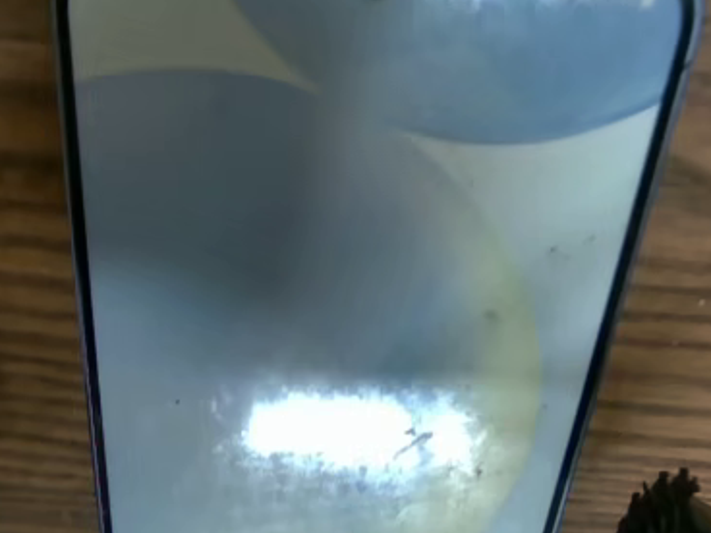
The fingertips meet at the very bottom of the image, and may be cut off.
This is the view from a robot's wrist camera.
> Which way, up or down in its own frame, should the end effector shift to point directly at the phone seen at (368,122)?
up
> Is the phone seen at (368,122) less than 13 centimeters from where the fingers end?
yes
